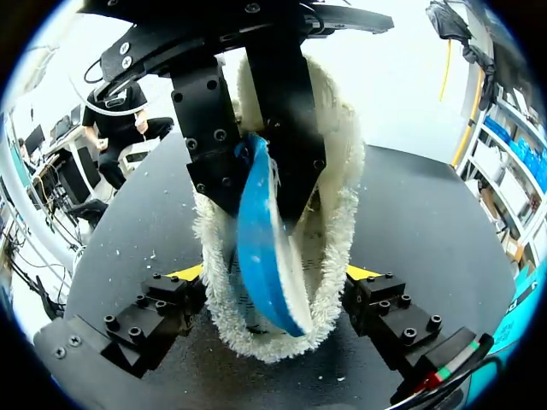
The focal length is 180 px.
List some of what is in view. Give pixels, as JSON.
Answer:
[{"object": "insole", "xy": [261, 248]}]

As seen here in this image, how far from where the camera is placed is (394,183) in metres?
0.210

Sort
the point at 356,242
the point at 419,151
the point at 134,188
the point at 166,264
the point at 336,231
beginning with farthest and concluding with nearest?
the point at 419,151
the point at 134,188
the point at 356,242
the point at 166,264
the point at 336,231

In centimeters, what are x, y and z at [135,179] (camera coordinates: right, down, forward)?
(-18.8, -3.1, 19.0)

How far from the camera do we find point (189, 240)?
134 mm

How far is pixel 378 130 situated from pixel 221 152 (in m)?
0.314

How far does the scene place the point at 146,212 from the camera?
5.99 inches

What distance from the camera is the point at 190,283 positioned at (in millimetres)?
75

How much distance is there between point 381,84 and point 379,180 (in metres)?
0.173

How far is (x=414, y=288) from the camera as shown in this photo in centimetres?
10.6

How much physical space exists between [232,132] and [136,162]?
213.4 centimetres

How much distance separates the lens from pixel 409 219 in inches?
6.41

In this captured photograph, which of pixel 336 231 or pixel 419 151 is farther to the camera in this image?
pixel 419 151

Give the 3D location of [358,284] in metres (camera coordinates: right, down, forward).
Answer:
(0.039, 0.038, 0.071)

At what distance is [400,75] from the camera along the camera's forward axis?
190 mm

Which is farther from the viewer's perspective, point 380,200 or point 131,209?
point 380,200

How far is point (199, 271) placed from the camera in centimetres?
8.9

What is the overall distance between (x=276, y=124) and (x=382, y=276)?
0.275ft
